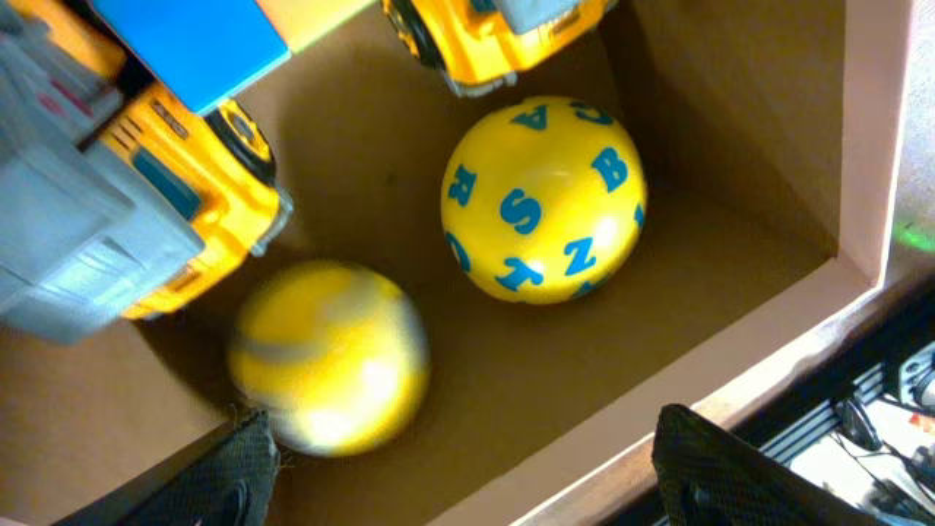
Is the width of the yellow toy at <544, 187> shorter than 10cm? yes
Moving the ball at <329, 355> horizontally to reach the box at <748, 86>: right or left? right
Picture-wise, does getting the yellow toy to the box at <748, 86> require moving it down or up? up
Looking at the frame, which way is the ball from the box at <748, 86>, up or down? down
